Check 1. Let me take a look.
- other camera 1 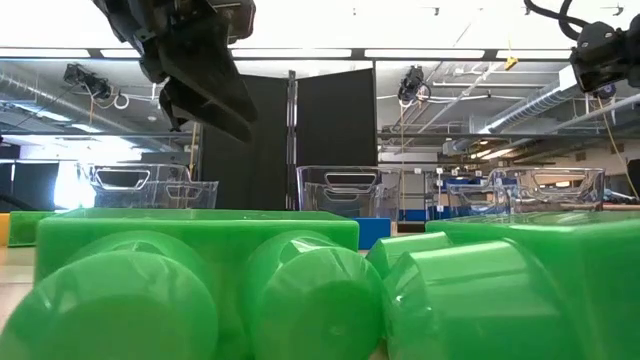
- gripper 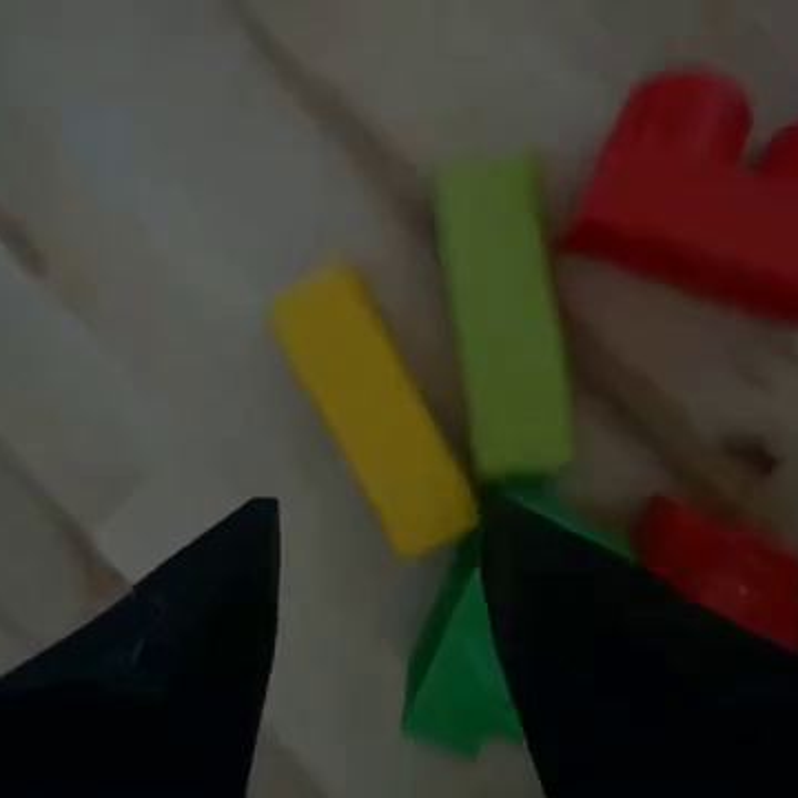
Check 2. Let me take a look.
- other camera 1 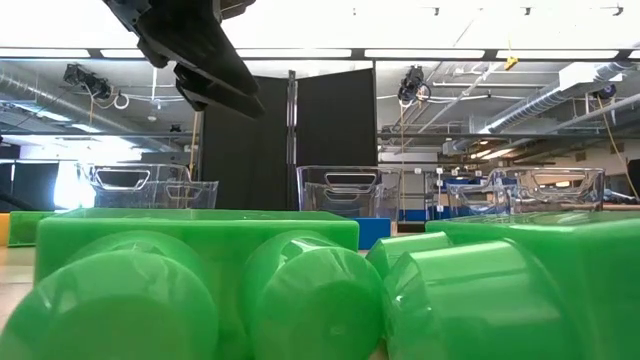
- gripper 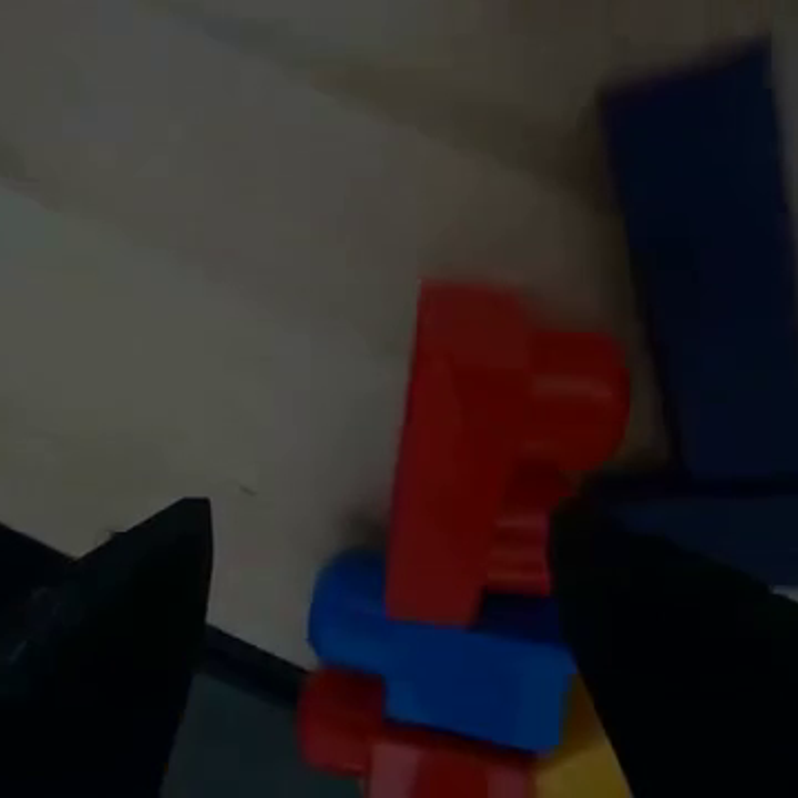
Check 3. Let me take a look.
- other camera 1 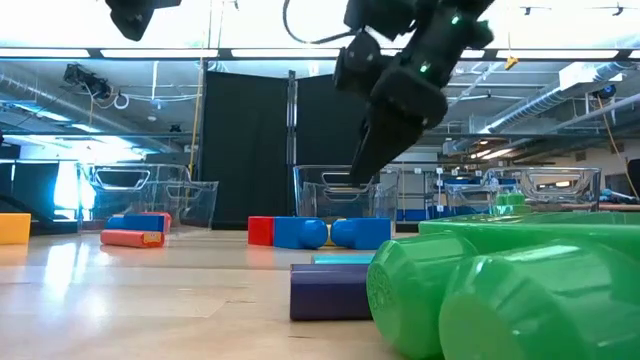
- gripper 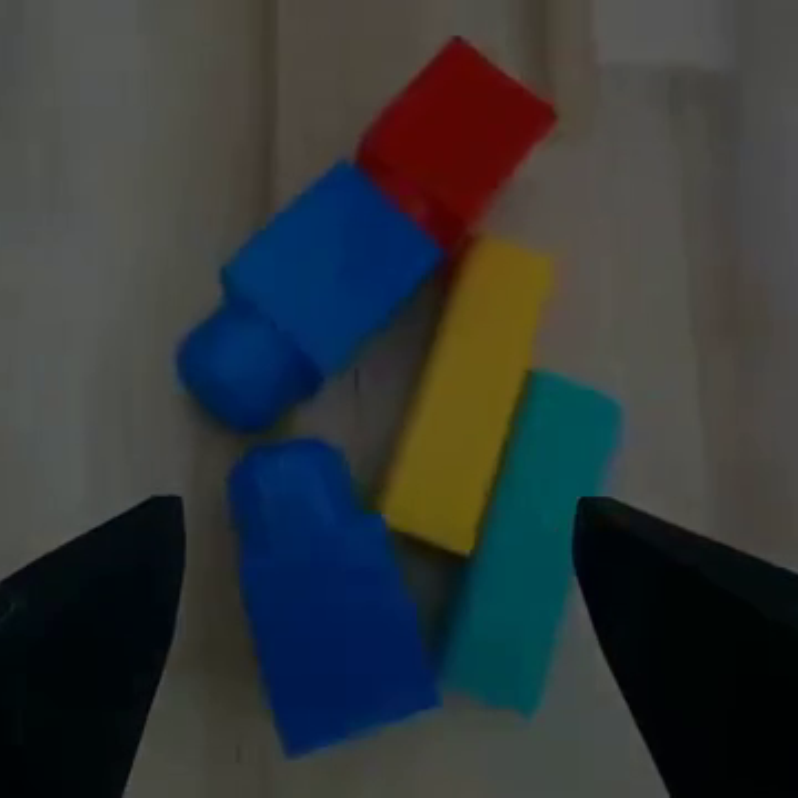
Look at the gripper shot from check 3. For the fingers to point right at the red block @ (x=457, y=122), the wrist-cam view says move up.
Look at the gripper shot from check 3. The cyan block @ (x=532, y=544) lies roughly 2.6 in from the fingertips.
